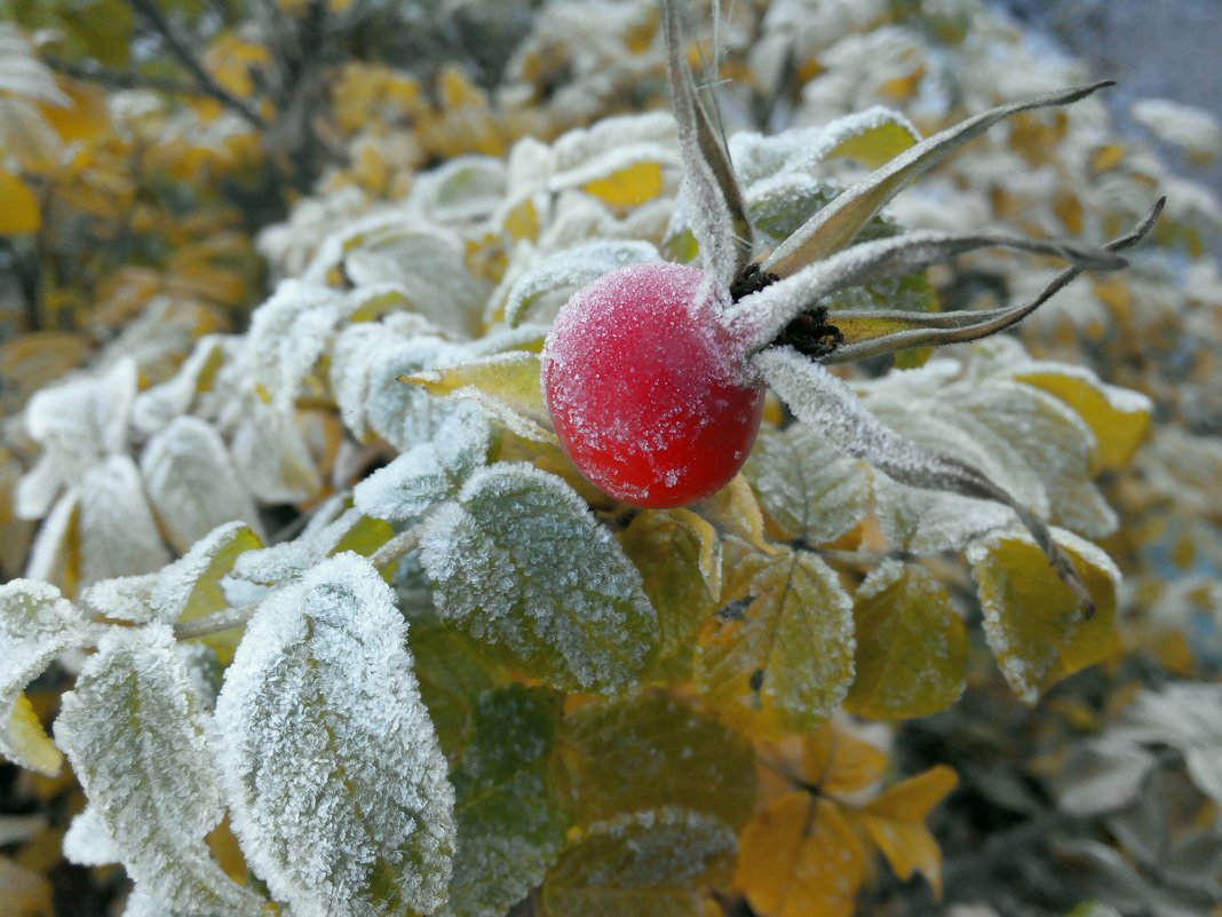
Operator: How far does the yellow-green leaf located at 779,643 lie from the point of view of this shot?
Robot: 142 millimetres
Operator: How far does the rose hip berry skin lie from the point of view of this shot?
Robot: 108 millimetres
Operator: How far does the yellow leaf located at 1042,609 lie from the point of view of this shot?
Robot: 145 millimetres
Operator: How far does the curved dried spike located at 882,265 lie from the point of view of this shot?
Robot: 96 millimetres
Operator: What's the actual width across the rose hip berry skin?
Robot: 24 millimetres
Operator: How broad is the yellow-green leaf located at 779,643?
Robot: 19 millimetres
